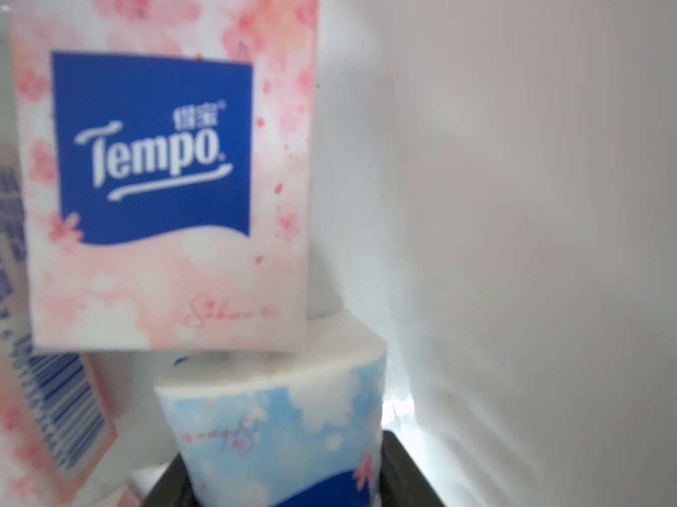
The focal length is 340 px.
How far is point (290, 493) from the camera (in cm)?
6.7
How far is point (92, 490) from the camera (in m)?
0.100
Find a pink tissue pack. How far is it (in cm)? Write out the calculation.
Location: (164, 47)
Opposite edges: (20, 152), (309, 152)
Apparent size = 309 - 20 = 289 px
Actual size ≈ 4.9 cm
Depth = focal length × actual size / apparent size = 340 × 4.9 / 289 = 5.8 cm
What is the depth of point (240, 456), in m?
0.066
